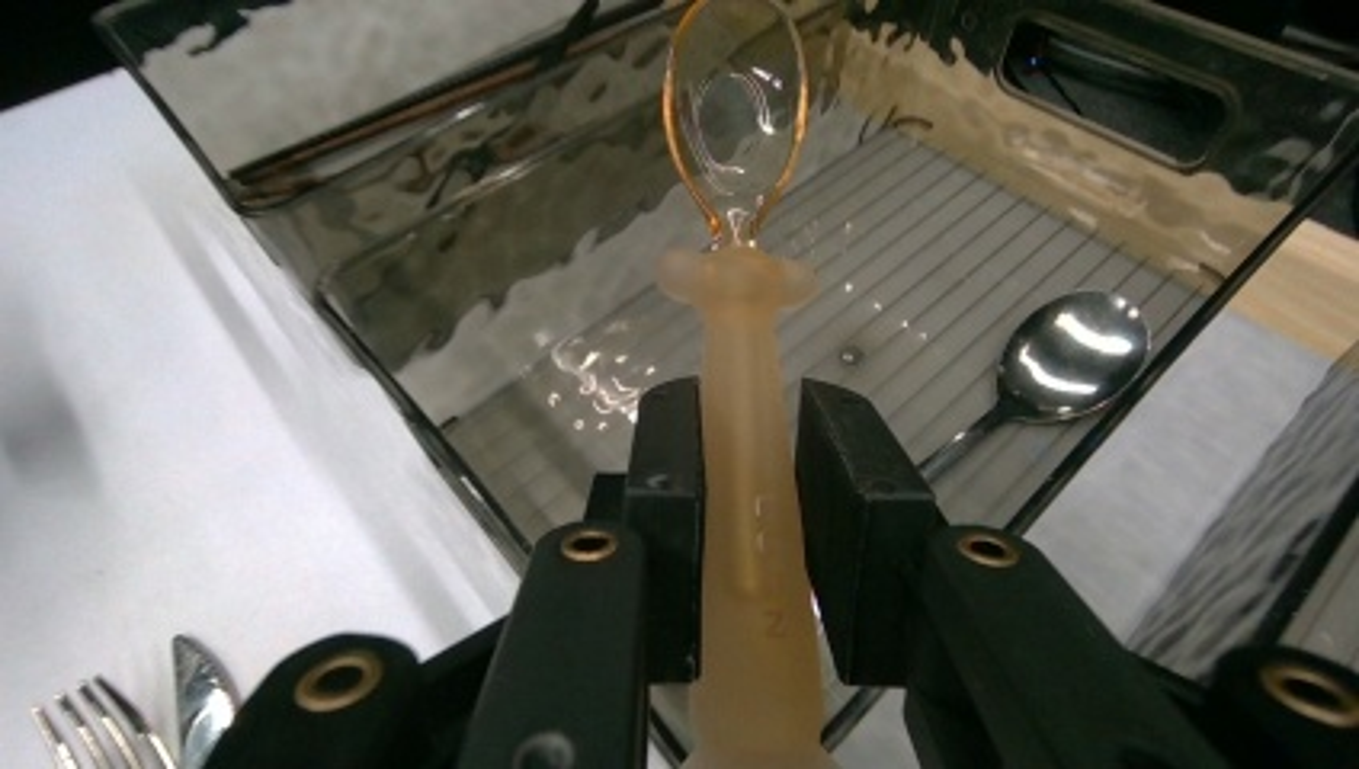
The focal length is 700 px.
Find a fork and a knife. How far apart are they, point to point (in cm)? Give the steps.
Fork: at (97, 712), depth ~ 19.0 cm
Knife: at (206, 693), depth ~ 19.0 cm
Offset in the image plane ~ 3.0 cm
Depth offset = 19.0 - 19.0 = 0.0 cm
Straight-line distance = sqrt(offset in the image plane**2 + depth offset**2) = sqrt(3.0**2 + 0.0**2) = 3.0 cm
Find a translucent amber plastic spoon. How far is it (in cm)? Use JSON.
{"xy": [761, 591], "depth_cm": 8.4}
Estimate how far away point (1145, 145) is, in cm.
25.0
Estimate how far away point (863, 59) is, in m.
0.275
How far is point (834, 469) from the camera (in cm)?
8.1
